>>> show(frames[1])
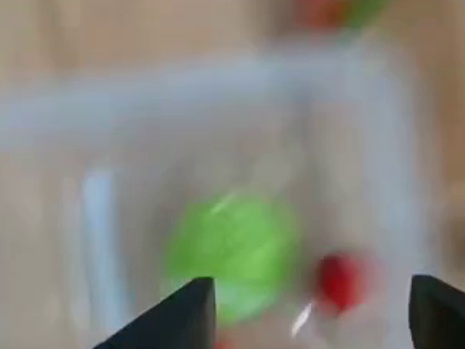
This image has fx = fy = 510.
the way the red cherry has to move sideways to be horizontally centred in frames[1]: left.
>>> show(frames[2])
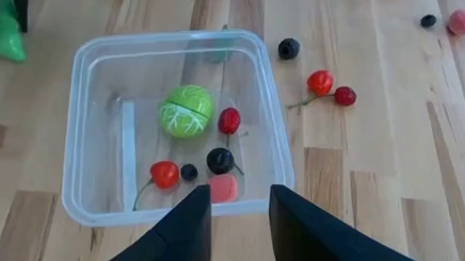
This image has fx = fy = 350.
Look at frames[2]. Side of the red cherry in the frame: right.
